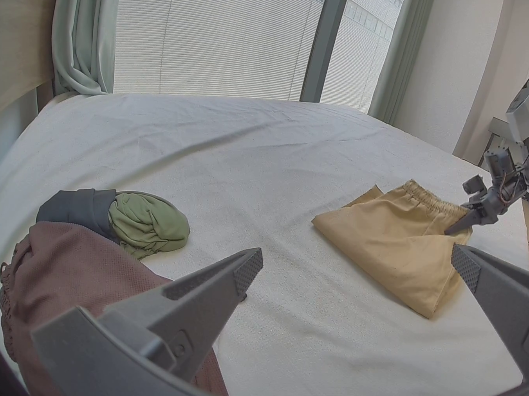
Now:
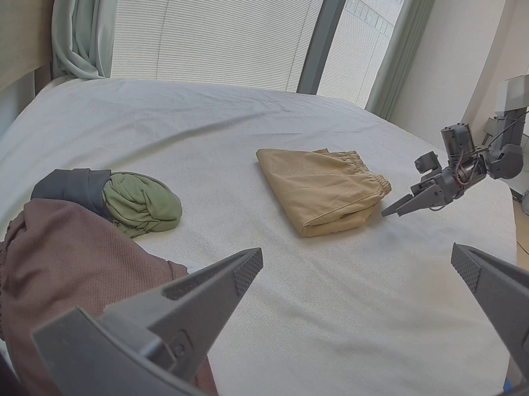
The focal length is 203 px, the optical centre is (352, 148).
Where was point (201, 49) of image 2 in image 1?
[202, 61]
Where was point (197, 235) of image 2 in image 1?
[206, 254]
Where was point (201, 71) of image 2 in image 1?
[203, 83]
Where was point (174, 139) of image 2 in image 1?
[179, 154]
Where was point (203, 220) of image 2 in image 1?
[211, 238]
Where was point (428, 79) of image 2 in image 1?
[430, 81]
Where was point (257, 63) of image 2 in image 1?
[259, 73]
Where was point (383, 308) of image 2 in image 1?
[397, 321]
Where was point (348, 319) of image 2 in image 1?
[362, 334]
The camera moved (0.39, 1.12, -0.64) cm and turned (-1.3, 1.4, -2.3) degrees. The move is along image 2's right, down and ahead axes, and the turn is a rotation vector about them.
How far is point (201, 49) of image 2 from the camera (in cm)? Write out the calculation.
Same point in image 1: (202, 61)
Lens distortion: too large to triangulate
Estimated depth ≈ 91.2 cm
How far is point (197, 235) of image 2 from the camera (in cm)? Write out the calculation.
Same point in image 1: (206, 254)
Lens distortion: too large to triangulate
Estimated depth ≈ 23.1 cm
